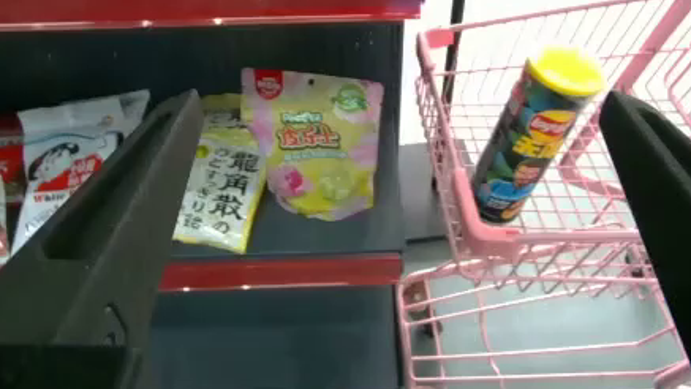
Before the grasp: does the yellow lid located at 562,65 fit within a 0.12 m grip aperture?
yes
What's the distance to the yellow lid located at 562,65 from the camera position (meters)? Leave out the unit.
0.448
